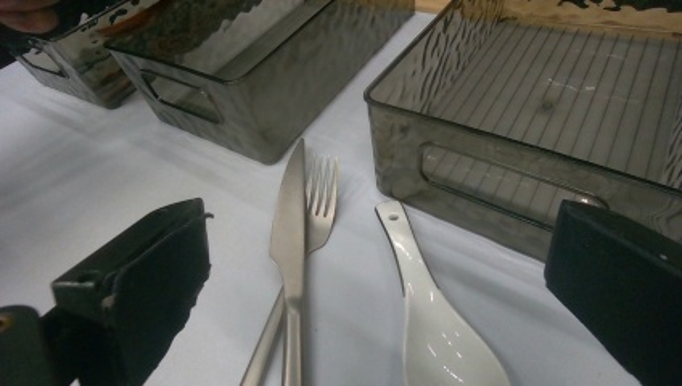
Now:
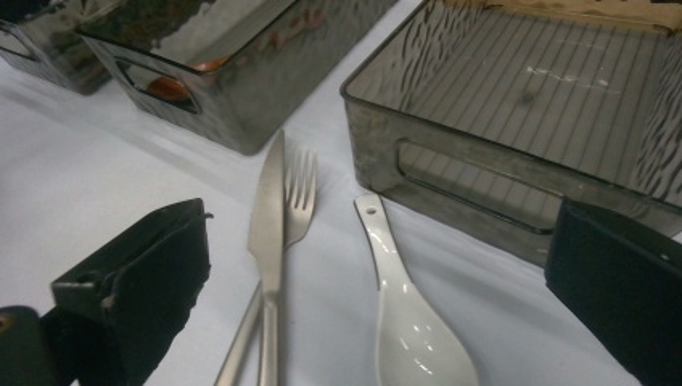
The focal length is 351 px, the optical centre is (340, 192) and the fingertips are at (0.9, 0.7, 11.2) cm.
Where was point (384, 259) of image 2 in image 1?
[409, 266]
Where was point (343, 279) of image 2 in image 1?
[366, 286]
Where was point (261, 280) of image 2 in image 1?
[283, 286]
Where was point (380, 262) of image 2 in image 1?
[404, 269]
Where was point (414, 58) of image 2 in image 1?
[433, 67]
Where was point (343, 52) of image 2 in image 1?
[360, 64]
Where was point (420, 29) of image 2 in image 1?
[439, 39]
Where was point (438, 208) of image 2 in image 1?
[461, 214]
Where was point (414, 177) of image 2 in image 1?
[437, 182]
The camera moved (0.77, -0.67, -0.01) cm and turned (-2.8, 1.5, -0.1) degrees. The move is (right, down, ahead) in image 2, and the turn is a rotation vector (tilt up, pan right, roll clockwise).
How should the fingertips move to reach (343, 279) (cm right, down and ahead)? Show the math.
Match in image 1: (366, 286)
Lens distortion: small
With the camera's turn undone = (366, 286) rotated by (2.8, -1.5, 0.1) degrees = (356, 268)
Parallax in x = 356 − 343 = 13 px
Pixels from centre = 356 − 340 = 16 px
Depth = (focal length × move right − pixels from centre × move ahead) ÷ parallax = (351 × 0.77 − 16 × (-0.01)) ÷ 13 = (270.27 − (-0.16)) ÷ 13 = 270.43 ÷ 13 = 20.8 cm
Right of the camera = (x − centre x) × depth ÷ focal length = (343 − 340) × 20.8 ÷ 351 = 0.2 cm
Down from the camera = (y − centre y) × depth ÷ focal length = (279 − 192) × 20.8 ÷ 351 = 5.2 cm
Offset = (right, down, depth) − fingertips = (0.2, 5.2, 20.8) − (0.9, 0.7, 11.2) = (-0.7, 4.5, 9.6) cm
Between the fingers? no
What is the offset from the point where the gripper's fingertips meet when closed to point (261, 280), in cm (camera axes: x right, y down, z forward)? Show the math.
Match in image 1: (283, 286)
Lens distortion: small
With the camera's turn undone = (283, 286) rotated by (2.8, -1.5, 0.1) degrees = (274, 268)
Parallax in x = 274 − 261 = 13 px
Pixels from centre = 274 − 340 = -66 px
Depth = (focal length × move right − pixels from centre × move ahead) ÷ parallax = (351 × 0.77 − (-66) × (-0.01)) ÷ 13 = (270.27 − 0.66) ÷ 13 = 269.61 ÷ 13 = 20.7 cm
Right of the camera = (x − centre x) × depth ÷ focal length = (261 − 340) × 20.7 ÷ 351 = -4.7 cm
Down from the camera = (y − centre y) × depth ÷ focal length = (280 − 192) × 20.7 ÷ 351 = 5.2 cm
Offset = (right, down, depth) − fingertips = (-4.7, 5.2, 20.7) − (0.9, 0.7, 11.2) = (-5.6, 4.5, 9.5) cm
Between the fingers? no
